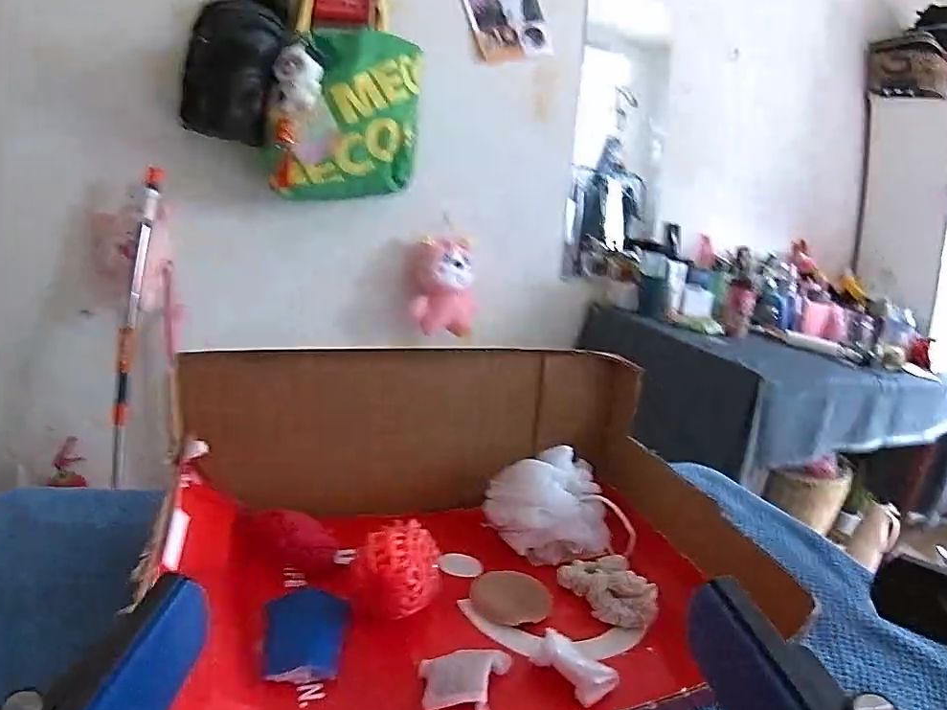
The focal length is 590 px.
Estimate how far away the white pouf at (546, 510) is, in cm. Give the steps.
True span ≈ 8.4 cm
Endpoints: (493, 528), (599, 493)
Span in pixels = sqrt((599 - 493)^2 + (528 - 493)^2) = 112 px
Distance from the camera = focal length * true span / span in pixels = 590 * 8.4 / 112 = 44.2 cm
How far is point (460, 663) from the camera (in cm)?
28.6
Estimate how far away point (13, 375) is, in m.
1.18
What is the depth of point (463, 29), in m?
1.22
